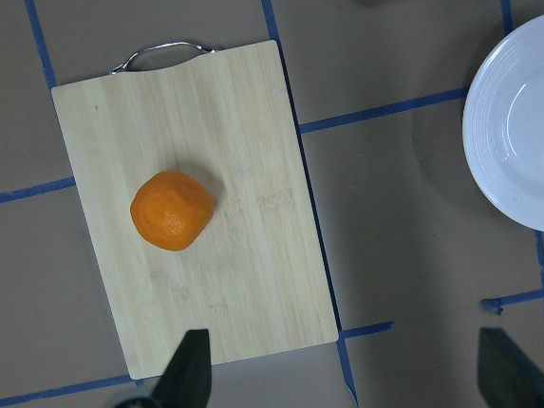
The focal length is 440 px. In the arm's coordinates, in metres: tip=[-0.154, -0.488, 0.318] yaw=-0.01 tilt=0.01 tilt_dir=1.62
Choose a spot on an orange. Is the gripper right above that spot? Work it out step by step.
Orange: at (172, 206)
Spot straight below the gripper: (320, 205)
Offset right in the image ≈ -0.141 m
Offset up in the image ≈ 0.014 m
Image right, in the arm's axes = (cos(yaw), sin(yaw)) = (cos(-0.01), sin(-0.01)) = (1.000, -0.010)
Image up, in the arm's axes = (-sin(yaw), cos(yaw)) = (0.010, 1.000)
Move = offset right * image right + offset up * image up = -0.141 * (1.000, -0.010) + 0.014 * (0.010, 1.000) = (-0.141, 0.015) m
Goal = tip + move = (-0.154, -0.488) + (-0.141, 0.015) = (-0.295, -0.473) m
Distance to move = sqrt((-0.141)^2 + 0.015^2) = 0.142 m
Lined up (within 0.02 m)? 0.142 >= 0.02, so no
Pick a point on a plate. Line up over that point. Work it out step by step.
Plate: at (534, 123)
Spot straight below the gripper: (320, 205)
Offset right in the image ≈ 0.229 m
Offset up in the image ≈ 0.083 m
Image right, in the arm's axes = (cos(yaw), sin(yaw)) = (cos(-0.01), sin(-0.01)) = (1.000, -0.010)
Image up, in the arm's axes = (-sin(yaw), cos(yaw)) = (0.010, 1.000)
Move = offset right * image right + offset up * image up = 0.229 * (1.000, -0.010) + 0.083 * (0.010, 1.000) = (0.230, 0.081) m
Goal = tip + move = (-0.154, -0.488) + (0.230, 0.081) = (0.076, -0.407) m
Distance to move = sqrt(0.230^2 + 0.081^2) = 0.244 m
Lined up to begin with (within 0.02 m)? 0.244 >= 0.02, so no
